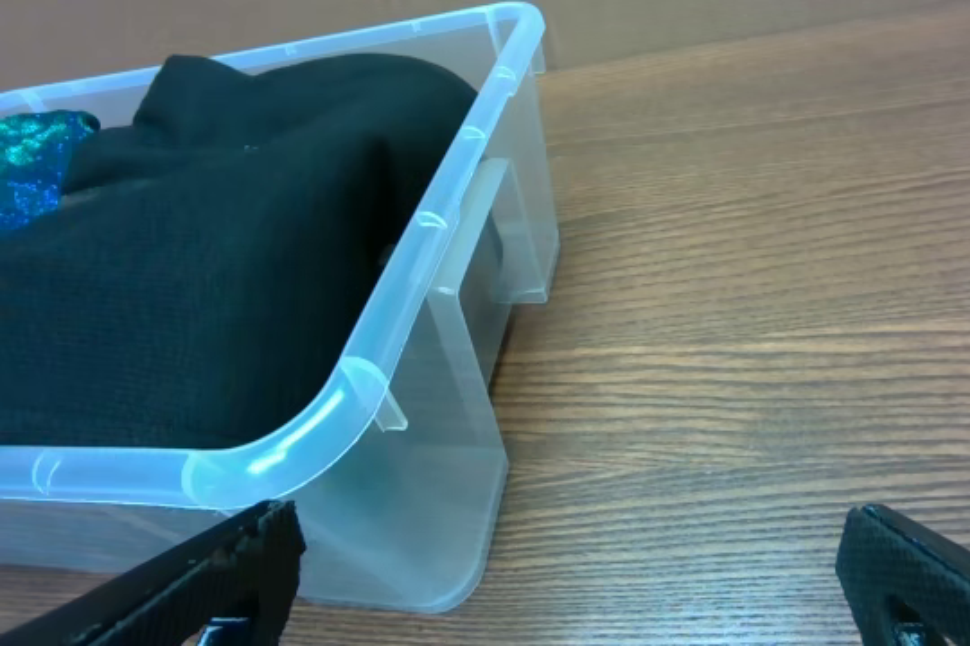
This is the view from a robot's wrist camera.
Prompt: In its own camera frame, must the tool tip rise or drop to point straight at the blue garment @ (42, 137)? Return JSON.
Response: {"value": "up"}

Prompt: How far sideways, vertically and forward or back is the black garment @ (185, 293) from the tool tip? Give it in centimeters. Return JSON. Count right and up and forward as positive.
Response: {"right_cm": -11.6, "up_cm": 0.6, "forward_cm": 8.9}

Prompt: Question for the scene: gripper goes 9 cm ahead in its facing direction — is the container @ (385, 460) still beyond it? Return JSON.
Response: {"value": false}

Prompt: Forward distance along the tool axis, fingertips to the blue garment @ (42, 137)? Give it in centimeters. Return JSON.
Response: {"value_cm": 24.0}

